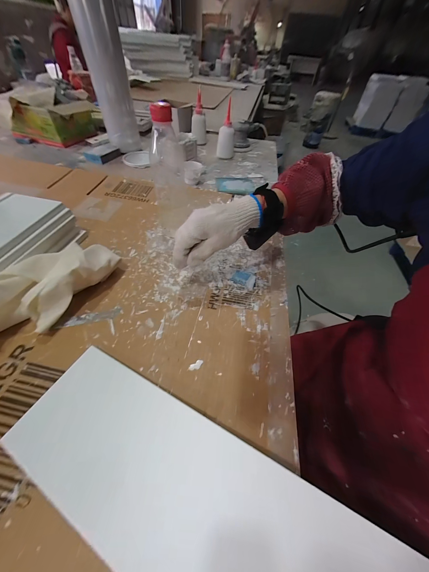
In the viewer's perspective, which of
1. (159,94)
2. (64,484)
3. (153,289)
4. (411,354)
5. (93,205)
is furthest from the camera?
(159,94)

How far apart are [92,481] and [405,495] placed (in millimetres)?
348

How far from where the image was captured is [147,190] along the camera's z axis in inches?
21.71

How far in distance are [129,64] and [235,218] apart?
238.0 centimetres

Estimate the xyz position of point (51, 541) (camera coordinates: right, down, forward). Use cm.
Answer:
(-14.6, 22.9, 17.8)

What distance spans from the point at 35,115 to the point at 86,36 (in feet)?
0.970

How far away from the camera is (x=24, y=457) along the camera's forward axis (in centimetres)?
19.7

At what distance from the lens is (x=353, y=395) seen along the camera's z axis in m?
0.287

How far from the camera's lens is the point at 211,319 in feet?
1.069

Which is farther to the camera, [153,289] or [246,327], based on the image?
[153,289]

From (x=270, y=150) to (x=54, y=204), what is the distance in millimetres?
849

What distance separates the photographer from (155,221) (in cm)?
47.9

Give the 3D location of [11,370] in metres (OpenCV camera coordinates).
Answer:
(-0.267, 0.111, 0.261)

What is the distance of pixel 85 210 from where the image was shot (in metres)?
0.481

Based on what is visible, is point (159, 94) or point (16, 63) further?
point (159, 94)

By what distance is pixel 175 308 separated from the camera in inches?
13.17

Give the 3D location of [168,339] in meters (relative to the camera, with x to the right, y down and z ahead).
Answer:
(-0.070, 0.081, 0.300)

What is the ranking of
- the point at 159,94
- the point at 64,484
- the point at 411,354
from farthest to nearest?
the point at 159,94
the point at 411,354
the point at 64,484

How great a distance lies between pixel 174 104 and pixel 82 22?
36.6 centimetres

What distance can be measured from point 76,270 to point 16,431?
0.193m

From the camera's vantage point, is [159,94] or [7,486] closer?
[7,486]

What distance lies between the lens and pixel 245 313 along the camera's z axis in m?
0.335

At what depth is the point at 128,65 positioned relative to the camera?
1.678m
